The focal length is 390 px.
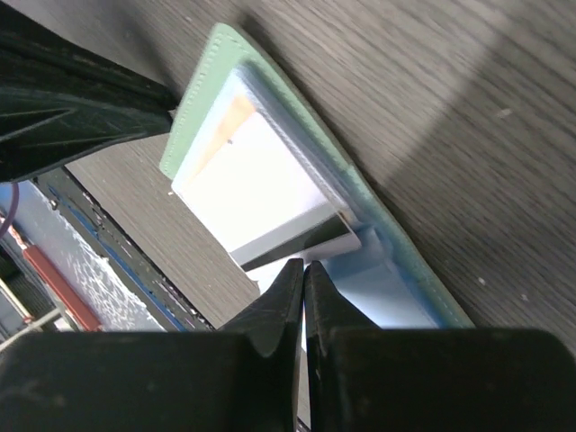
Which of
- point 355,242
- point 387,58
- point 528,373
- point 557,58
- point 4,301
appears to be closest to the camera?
point 528,373

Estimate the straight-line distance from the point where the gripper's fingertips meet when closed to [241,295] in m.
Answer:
0.099

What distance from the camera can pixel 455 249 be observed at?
111 millimetres

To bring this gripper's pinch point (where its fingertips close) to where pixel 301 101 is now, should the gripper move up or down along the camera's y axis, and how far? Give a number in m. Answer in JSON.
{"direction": "up", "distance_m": 0.054}

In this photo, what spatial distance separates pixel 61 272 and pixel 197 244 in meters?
0.608

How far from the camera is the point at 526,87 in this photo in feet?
0.255

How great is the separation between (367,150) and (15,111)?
0.428 ft

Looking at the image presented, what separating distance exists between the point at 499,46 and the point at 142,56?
14.4 cm

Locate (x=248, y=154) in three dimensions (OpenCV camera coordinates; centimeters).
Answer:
(-1.3, -2.1, 13.3)

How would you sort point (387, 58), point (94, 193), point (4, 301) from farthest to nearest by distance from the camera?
point (4, 301) → point (94, 193) → point (387, 58)

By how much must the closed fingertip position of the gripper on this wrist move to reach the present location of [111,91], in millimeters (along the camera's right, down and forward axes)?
(-72, -67, 2)

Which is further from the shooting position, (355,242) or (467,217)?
(355,242)

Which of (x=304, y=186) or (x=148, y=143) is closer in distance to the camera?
(x=304, y=186)

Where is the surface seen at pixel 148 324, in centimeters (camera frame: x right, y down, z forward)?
(-16.1, 12.5, 45.6)

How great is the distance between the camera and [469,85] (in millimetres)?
85

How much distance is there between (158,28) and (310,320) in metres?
0.128

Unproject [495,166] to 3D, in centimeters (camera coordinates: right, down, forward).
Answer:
(5.0, -1.2, 9.1)

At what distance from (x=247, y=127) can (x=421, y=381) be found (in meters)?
0.106

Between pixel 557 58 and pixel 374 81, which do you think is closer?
pixel 557 58

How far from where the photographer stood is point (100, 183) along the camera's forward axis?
0.305 meters

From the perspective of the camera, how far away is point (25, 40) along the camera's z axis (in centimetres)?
13.7

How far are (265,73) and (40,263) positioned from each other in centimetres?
78.6

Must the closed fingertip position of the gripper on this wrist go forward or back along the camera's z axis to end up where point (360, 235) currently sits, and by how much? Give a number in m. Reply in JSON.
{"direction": "back", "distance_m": 0.026}

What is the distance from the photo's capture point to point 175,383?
3.1cm

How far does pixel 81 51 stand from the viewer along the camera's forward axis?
5.77 inches

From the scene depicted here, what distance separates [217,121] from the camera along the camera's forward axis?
133 mm

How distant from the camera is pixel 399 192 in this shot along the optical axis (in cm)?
11.5
